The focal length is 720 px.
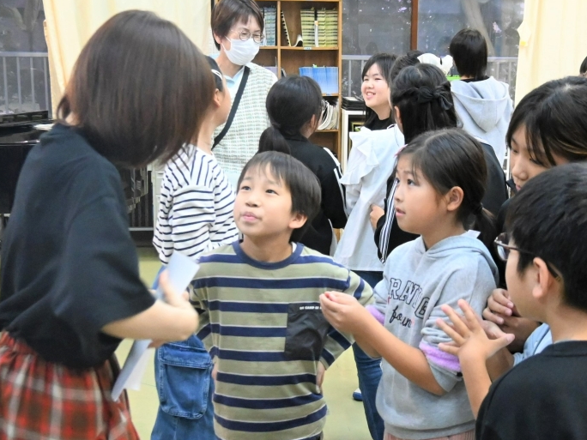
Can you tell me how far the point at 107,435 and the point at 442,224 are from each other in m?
0.80

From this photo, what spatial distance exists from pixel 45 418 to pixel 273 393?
1.95 ft

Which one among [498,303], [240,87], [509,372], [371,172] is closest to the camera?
[509,372]

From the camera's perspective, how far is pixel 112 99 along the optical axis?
1100mm

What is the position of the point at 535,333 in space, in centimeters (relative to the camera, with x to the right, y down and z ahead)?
(44, 21, 130)

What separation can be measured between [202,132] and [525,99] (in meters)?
0.90

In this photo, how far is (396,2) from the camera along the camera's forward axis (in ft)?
20.3

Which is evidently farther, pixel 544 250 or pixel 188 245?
pixel 188 245

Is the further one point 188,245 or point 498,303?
point 188,245

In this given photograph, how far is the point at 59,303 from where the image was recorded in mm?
988

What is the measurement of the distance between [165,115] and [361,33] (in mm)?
5352

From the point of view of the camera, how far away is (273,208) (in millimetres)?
1663

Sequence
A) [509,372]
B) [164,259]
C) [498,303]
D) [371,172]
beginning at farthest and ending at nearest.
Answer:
[371,172] > [164,259] > [498,303] > [509,372]

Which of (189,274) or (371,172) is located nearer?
(189,274)

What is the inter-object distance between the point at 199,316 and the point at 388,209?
75 cm

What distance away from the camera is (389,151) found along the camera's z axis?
2.47m

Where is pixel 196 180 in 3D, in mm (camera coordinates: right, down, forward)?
(-255, -104, 1916)

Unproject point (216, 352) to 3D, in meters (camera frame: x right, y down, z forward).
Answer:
(-0.18, 0.31, 1.67)

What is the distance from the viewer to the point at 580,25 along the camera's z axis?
587cm

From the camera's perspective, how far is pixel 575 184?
3.30 feet

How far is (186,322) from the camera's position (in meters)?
1.07

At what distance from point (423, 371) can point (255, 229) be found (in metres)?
0.50

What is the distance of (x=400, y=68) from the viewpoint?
9.10ft
